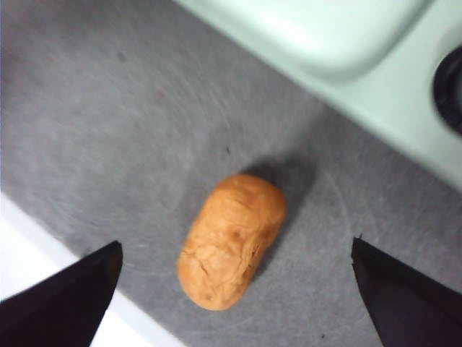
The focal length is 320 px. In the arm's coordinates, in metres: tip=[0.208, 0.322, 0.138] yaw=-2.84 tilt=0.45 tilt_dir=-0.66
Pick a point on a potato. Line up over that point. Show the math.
Potato: pixel (231, 249)
Where the gripper would land: (267, 223)
Gap right in the picture ≈ -0.019 m
Gap up in the picture ≈ -0.015 m
Picture right, in the arm's axes = (cos(yaw), sin(yaw)) = (cos(-2.84), sin(-2.84)) = (-0.955, -0.297)
Picture up, in the arm's axes = (-sin(yaw), cos(yaw)) = (0.297, -0.955)
Move = gap right × picture right + gap up × picture up = -0.019 × (-0.955, -0.297) + (-0.015) × (0.297, -0.955) = (0.014, 0.020) m
Goal = tip + move = (0.208, 0.322) + (0.014, 0.020) = (0.222, 0.342) m
Length of the move = √(0.014² + 0.020²) = 0.024 m
Lined up already (within 0.02 m)? 0.024 ≥ 0.02, so no
